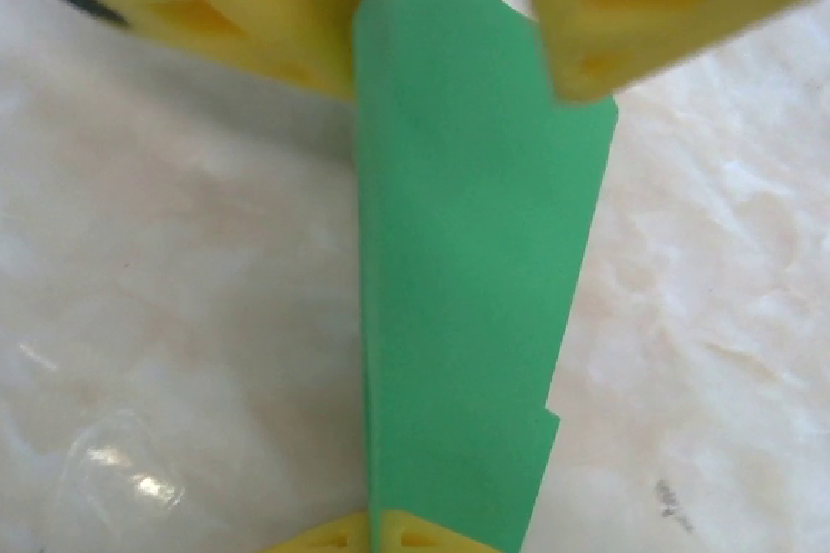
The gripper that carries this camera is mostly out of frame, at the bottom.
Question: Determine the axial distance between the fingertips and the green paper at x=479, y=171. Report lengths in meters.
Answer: The fingertips would draw level with the green paper at x=479, y=171 after a forward move of 0.077 meters.

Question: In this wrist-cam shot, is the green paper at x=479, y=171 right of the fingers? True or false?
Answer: true

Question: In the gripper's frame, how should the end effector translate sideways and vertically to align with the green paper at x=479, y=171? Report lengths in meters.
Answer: To line the gripper up with the green paper at x=479, y=171 in its own frame, it should move 0.027 meters right and 0.046 meters up.

